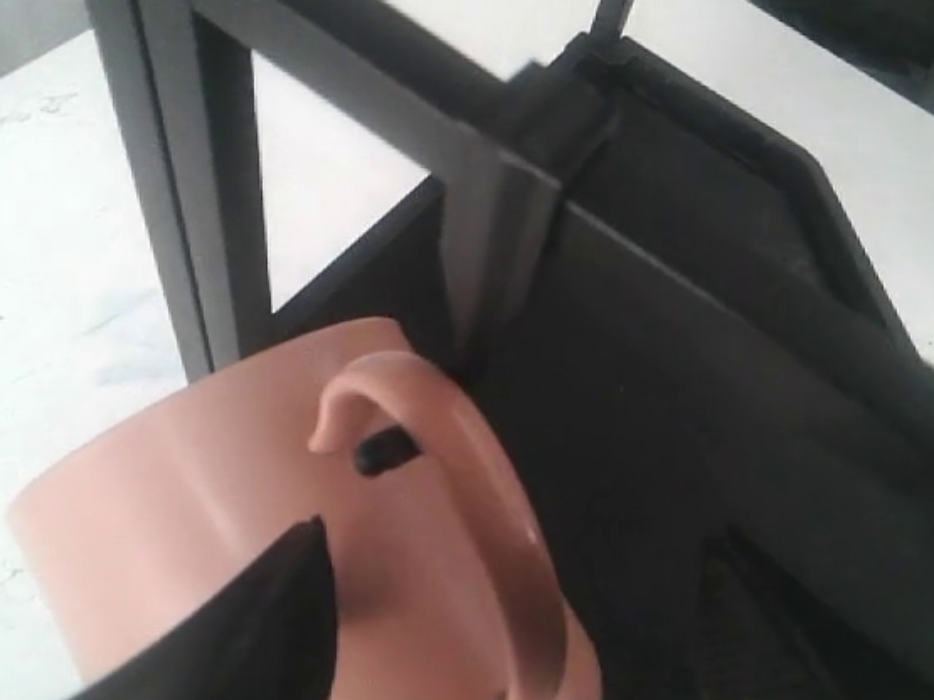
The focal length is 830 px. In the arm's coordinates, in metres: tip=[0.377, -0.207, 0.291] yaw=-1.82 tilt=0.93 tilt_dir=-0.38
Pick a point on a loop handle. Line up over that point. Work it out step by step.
Loop handle: at (502, 552)
Where the gripper would land: (518, 582)
Error right in the image ≈ -0.004 m
Error up in the image ≈ 0.002 m
Image right, in the arm's axes = (cos(yaw), sin(yaw)) = (cos(-1.82), sin(-1.82)) = (-0.247, -0.969)
Image up, in the arm's axes = (-sin(yaw), cos(yaw)) = (0.969, -0.247)
Move = error right * image right + error up * image up = -0.004 * (-0.247, -0.969) + 0.002 * (0.969, -0.247) = (0.003, 0.003) m
Goal = tip + move = (0.377, -0.207) + (0.003, 0.003) = (0.380, -0.204) m
Distance to move = sqrt(0.003^2 + 0.003^2) = 0.004 m
Already lined up (within 0.02 m)? 0.004 < 0.02, so yes
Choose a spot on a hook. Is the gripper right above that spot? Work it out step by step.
Hook: at (384, 451)
Where the gripper would land: (518, 582)
Error right in the image ≈ -0.020 m
Error up in the image ≈ 0.014 m
Image right, in the arm's axes = (cos(yaw), sin(yaw)) = (cos(-1.82), sin(-1.82)) = (-0.247, -0.969)
Image up, in the arm's axes = (-sin(yaw), cos(yaw)) = (0.969, -0.247)
Move = error right * image right + error up * image up = -0.020 * (-0.247, -0.969) + 0.014 * (0.969, -0.247) = (0.019, 0.016) m
Goal = tip + move = (0.377, -0.207) + (0.019, 0.016) = (0.396, -0.191) m
Distance to move = sqrt(0.019^2 + 0.016^2) = 0.025 m
Lined up (within 0.02 m)? 0.025 >= 0.02, so no
